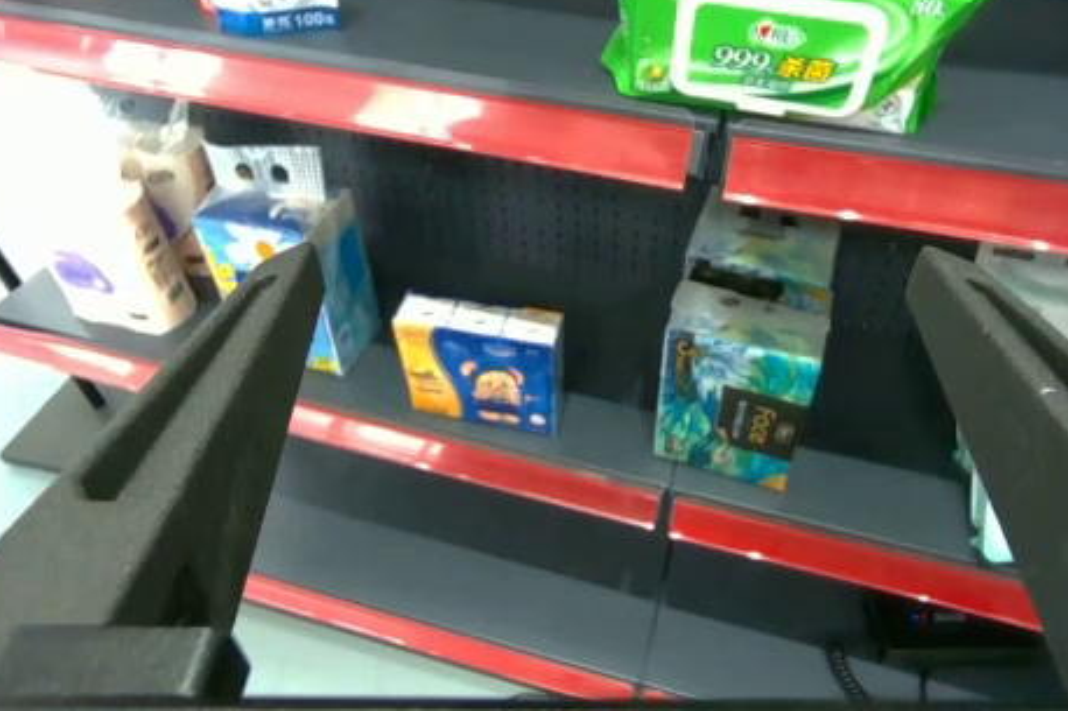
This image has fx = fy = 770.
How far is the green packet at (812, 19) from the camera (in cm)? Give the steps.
Real size ≈ 18.8 cm
Opposite edges: (619, 1), (954, 33)
Size in the image = √((954 - 619)² + (33 - 1)²) = 337 px
Distance from the camera = focal length × real size / size in the image = 770 × 18.8 / 337 = 43.0 cm
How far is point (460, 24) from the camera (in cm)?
57.6
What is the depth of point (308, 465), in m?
1.134
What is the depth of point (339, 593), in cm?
98.2
